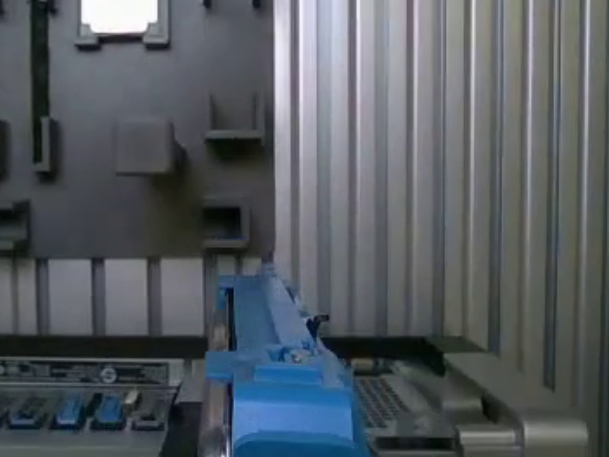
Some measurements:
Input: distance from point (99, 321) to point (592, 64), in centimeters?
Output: About 38.3cm.
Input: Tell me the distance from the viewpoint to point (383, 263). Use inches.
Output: Its depth is about 19.1in.
